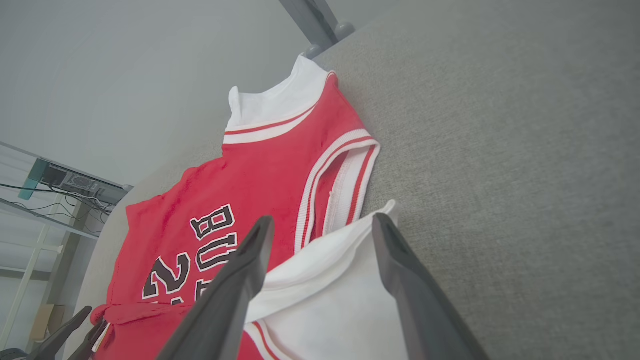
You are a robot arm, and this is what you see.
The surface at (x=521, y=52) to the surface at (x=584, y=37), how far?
roughly 2.9 cm
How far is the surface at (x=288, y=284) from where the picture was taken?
roughly 14.3 cm
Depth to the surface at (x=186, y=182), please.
roughly 28.9 cm
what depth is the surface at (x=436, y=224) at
roughly 13.2 cm
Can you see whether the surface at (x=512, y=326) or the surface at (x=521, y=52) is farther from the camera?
the surface at (x=521, y=52)
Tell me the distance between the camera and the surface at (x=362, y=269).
roughly 13.5 cm
